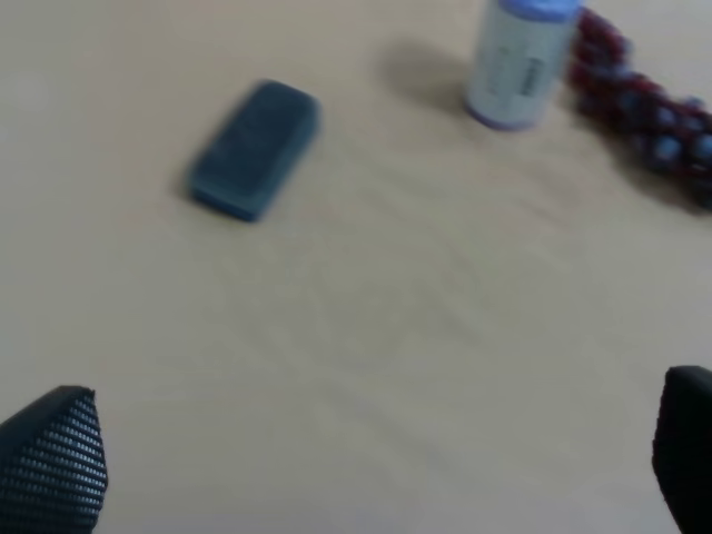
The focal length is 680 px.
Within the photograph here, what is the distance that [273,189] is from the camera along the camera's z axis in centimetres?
46.6

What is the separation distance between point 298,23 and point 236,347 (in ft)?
1.023

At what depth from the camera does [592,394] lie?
41.7 centimetres

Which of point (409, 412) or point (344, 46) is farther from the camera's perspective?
point (344, 46)

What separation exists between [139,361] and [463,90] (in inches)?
13.04

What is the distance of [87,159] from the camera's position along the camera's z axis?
47.8cm

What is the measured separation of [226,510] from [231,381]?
0.073 m

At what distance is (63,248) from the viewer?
1.430ft

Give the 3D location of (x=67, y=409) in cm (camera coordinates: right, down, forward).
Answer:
(-4.6, 2.2, 10.7)

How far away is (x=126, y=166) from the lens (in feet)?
1.570

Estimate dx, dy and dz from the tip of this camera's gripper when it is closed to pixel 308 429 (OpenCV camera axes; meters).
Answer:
(-0.032, 0.063, 0.263)

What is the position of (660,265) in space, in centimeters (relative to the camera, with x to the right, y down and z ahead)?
(20.9, -0.2, 47.6)

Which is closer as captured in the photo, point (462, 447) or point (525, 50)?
point (462, 447)

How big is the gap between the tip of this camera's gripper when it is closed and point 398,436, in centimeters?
27.5

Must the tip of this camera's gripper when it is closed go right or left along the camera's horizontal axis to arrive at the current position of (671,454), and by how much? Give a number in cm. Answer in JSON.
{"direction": "right", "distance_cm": 4.9}

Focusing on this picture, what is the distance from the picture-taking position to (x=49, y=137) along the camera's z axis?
48.7 cm

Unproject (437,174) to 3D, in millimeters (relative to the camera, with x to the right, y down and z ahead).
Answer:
(58, -70, 504)

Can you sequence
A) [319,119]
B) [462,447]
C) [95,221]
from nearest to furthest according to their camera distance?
[462,447], [95,221], [319,119]

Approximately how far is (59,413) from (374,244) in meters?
0.364

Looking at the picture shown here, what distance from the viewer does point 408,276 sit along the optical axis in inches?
17.71

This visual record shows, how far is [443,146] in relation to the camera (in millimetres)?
519

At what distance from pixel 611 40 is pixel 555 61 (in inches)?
3.55

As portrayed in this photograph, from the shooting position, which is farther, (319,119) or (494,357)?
(319,119)

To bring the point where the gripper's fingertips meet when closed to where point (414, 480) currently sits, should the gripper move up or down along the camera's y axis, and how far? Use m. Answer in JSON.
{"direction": "down", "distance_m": 0.088}

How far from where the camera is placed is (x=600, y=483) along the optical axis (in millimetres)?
385

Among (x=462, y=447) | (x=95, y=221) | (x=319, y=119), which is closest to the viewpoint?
(x=462, y=447)

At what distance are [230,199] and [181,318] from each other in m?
0.089
